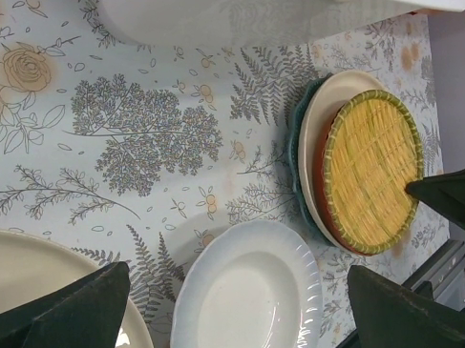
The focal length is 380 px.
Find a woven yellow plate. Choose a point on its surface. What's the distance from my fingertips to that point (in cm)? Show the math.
Where the fingertips would meet: pixel (237, 271), depth ≈ 14.9 cm
Woven yellow plate: pixel (372, 155), depth ≈ 42.2 cm
Ahead = object depth − fingertip depth = 42.2 − 14.9 = 27.3 cm
Right of the fingertips ≈ 15.1 cm
Down from the fingertips ≈ -9.8 cm
Distance = √(ahead² + right² + down²) = √(27.3² + 15.1² + (-9.8)²) = 32.7 cm
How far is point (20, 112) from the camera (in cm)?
23.1
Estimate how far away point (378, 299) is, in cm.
11.7
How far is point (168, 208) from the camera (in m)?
0.30
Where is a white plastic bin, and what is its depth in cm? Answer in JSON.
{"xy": [208, 20], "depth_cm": 23.7}
